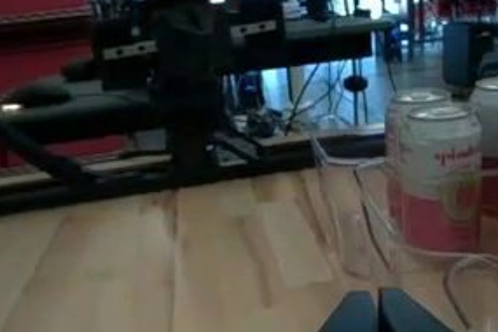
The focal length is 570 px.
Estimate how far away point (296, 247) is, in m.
0.55
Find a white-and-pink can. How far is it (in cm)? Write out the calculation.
Position in the image: (442, 133)
Edge pixels: (440, 105), (440, 250)
Span in the image = 250 − 105 = 145 px
Actual span ≈ 11.9 cm
Distance = focal length × actual span / span in the image = 570 × 11.9 / 145 = 46.8 cm
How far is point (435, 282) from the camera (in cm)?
46.2
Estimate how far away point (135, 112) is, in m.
1.04
